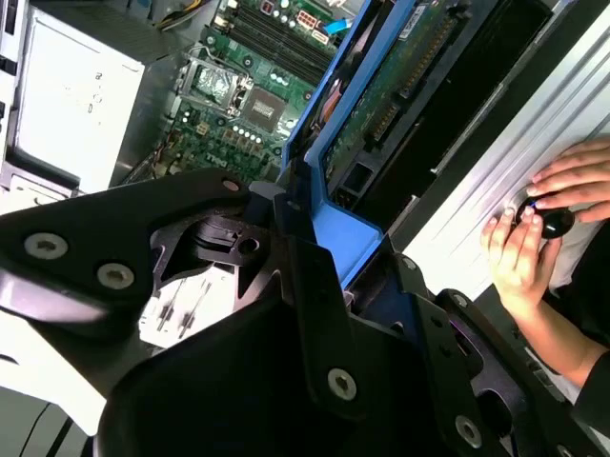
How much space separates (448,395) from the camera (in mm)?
77

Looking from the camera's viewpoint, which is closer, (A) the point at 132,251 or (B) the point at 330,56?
(A) the point at 132,251

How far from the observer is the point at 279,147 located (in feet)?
1.496

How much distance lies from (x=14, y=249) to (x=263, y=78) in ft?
1.280

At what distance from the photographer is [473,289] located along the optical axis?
1.954 feet

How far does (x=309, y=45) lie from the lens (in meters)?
0.392

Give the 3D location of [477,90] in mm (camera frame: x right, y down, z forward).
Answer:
(53, -41, 114)

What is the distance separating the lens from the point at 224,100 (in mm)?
421

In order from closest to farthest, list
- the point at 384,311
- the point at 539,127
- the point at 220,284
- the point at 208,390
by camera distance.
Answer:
the point at 208,390
the point at 384,311
the point at 539,127
the point at 220,284

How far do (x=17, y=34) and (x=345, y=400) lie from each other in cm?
32.5

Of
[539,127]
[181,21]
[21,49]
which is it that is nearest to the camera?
[21,49]

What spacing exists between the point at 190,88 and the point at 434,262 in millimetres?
413

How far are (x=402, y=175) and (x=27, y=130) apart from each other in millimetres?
315

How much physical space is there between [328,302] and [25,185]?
1.103 feet

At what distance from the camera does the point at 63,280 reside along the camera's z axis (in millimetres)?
62

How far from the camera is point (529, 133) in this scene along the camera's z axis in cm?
46.7

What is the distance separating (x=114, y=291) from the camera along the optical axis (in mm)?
65

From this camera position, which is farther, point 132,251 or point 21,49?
point 21,49

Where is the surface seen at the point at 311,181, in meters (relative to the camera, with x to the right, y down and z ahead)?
(0.003, -0.017, 0.145)

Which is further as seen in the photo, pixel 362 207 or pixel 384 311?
pixel 362 207

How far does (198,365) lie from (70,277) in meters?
0.026

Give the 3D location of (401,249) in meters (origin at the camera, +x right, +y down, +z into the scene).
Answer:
(0.088, 0.021, 0.340)

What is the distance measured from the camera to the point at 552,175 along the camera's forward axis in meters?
0.469
